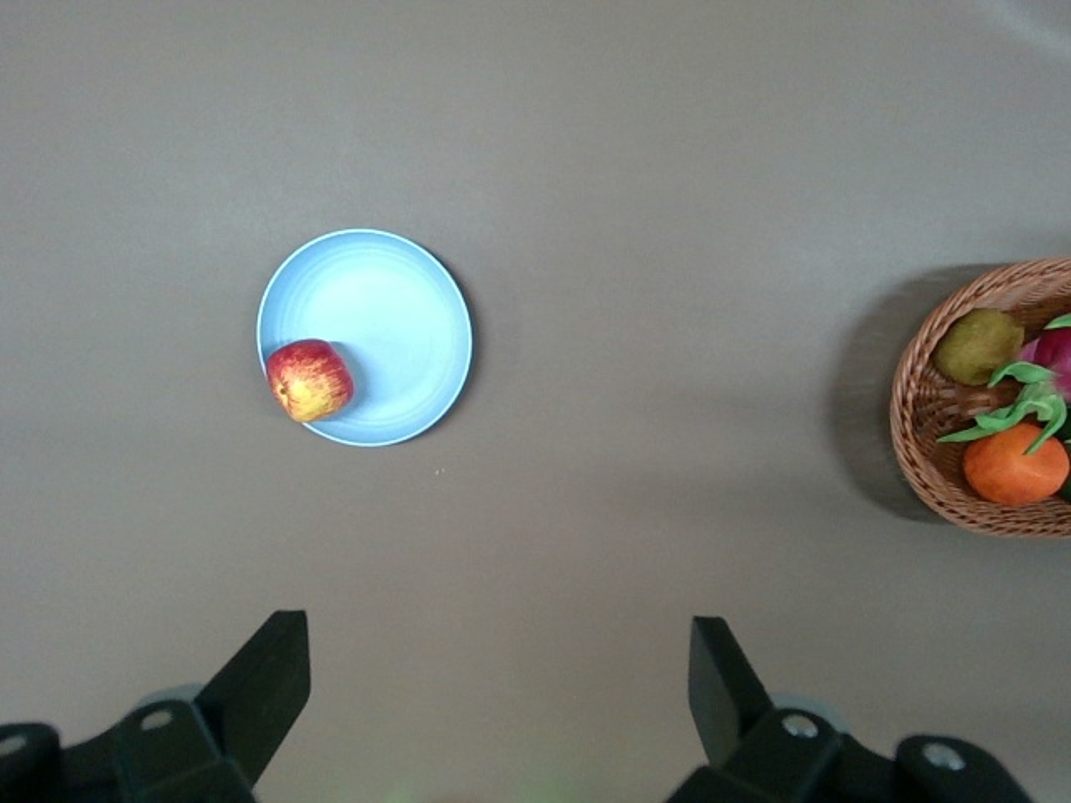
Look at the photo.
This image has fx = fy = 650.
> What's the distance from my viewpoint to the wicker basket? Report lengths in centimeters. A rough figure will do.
59 cm.
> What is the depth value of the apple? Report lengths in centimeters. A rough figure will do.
56 cm.
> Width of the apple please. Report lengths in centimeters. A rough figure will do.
7 cm.
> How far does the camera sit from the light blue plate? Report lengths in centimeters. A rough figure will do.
60 cm.
